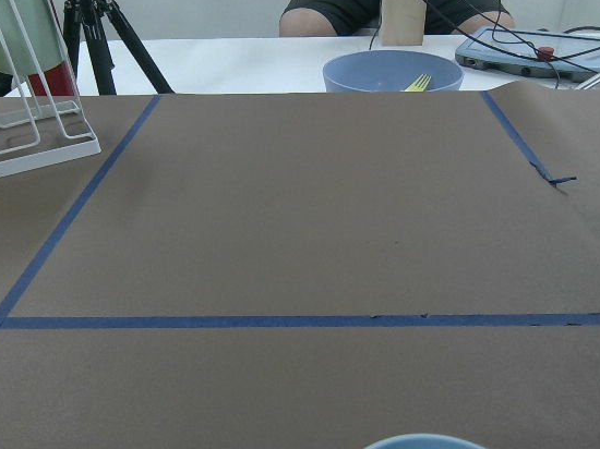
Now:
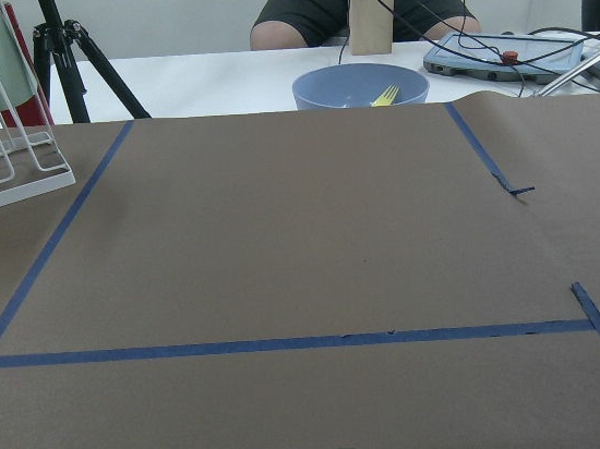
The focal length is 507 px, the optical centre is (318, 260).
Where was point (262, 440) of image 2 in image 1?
[286, 417]
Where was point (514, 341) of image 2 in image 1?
[554, 331]
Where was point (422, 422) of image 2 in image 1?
[457, 408]
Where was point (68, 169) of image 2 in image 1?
[93, 138]
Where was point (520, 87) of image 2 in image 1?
[555, 84]
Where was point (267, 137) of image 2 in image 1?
[297, 117]
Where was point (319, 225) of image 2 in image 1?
[349, 204]
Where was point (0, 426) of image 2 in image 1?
[14, 387]
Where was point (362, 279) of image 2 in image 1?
[394, 261]
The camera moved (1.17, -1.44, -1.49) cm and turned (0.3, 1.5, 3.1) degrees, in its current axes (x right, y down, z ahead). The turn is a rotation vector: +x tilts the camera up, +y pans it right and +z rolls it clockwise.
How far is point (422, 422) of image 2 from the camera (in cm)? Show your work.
Same point in image 1: (457, 408)
Lens distortion: small
Without the rotation = (457, 408) rotated by (-0.3, -1.5, -3.1) degrees = (451, 402)
Disparity in x = 451 − 422 = 29 px
Pixels from centre = 451 − 318 = 133 px
Depth = (focal length × move right − pixels from centre × move ahead) ÷ disparity = (507 × 1.17 − 133 × (-1.49)) ÷ 29 = (593.19 − (-198.17)) ÷ 29 = 791.36 ÷ 29 = 27.3 cm
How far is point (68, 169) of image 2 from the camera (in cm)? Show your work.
Same point in image 1: (93, 138)
Lens distortion: small
Without the rotation = (93, 138) rotated by (-0.3, -1.5, -3.1) degrees = (71, 152)
Disparity in y = 152 − 169 = -17 px
Pixels from centre = 152 − 260 = -108 px
Depth = (focal length × move down − pixels from centre × move ahead) ÷ disparity = (507 × (-1.44) − (-108) × (-1.49)) ÷ (-17) = (-730.08 − 160.92) ÷ (-17) = -891 ÷ (-17) = 52.4 cm
